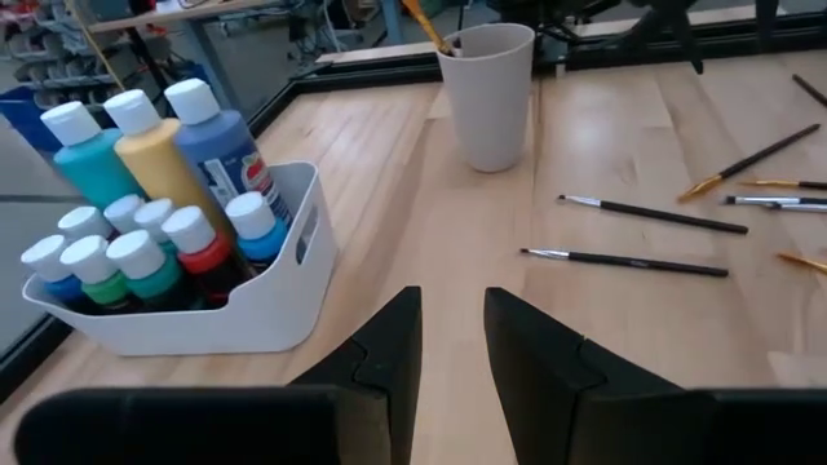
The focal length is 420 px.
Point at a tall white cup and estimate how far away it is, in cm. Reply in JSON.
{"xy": [486, 76], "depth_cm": 34.2}
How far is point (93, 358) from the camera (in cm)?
33.6
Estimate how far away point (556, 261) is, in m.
0.323
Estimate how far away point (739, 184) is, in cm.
34.9
